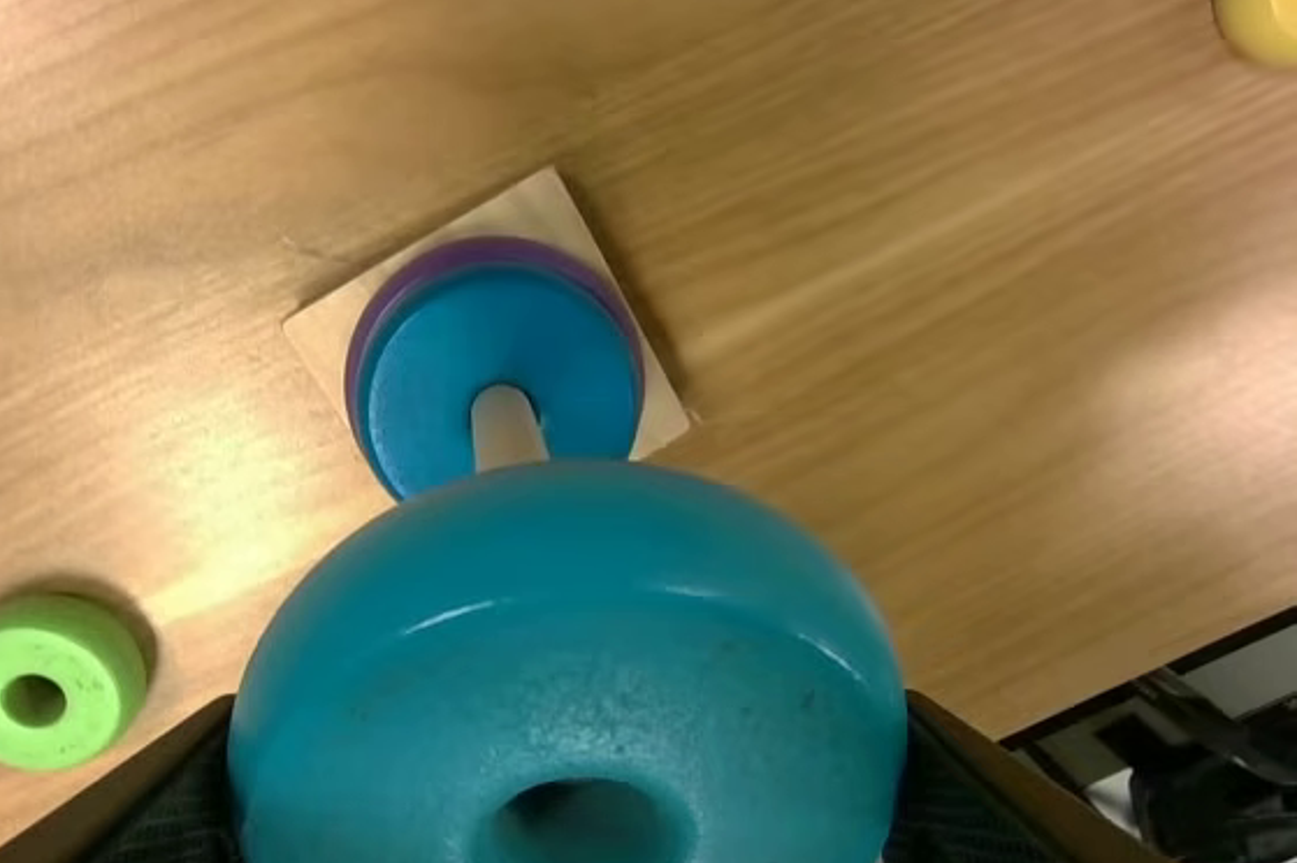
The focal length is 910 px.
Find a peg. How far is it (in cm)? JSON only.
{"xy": [504, 432], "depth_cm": 18.6}
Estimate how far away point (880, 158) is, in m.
0.266
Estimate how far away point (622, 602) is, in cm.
6.9
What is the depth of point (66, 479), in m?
0.263
